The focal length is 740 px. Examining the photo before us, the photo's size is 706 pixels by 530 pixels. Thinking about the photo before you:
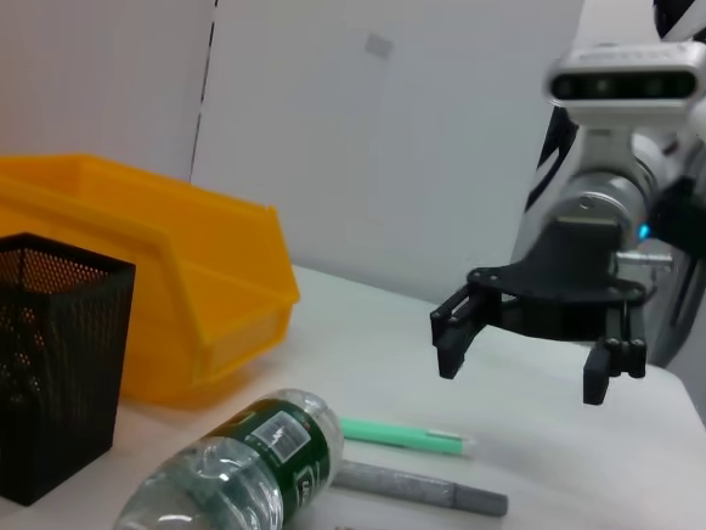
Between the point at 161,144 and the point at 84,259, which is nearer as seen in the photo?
the point at 84,259

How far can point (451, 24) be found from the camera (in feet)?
2.66

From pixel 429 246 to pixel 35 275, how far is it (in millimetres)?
534

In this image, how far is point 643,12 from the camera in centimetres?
234.3

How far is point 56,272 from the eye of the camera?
0.41m

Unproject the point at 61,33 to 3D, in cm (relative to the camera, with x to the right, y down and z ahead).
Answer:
(-24.1, -19.2, 61.7)

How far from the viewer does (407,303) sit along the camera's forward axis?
0.83 meters

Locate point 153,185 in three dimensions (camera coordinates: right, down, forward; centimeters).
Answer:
(-15.8, -6.3, 58.6)

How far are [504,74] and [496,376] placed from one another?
342 millimetres

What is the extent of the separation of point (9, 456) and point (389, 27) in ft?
2.04

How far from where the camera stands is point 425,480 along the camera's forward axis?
1.436 feet

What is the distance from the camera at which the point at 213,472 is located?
31.7 cm

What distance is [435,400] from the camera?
586mm

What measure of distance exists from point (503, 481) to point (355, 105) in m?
0.50

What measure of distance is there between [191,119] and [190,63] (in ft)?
0.22

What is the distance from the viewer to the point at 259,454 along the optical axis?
13.28 inches

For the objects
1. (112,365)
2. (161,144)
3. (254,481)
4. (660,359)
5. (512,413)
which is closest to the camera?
(254,481)

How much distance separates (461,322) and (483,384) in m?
0.23

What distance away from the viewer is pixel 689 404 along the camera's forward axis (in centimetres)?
71.5

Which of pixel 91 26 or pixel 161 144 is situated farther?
pixel 161 144

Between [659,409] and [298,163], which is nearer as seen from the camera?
[659,409]

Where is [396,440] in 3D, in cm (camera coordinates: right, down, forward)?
(2.9, 11.8, 49.4)

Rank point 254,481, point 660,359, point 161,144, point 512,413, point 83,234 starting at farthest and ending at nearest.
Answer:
1. point 660,359
2. point 161,144
3. point 512,413
4. point 83,234
5. point 254,481
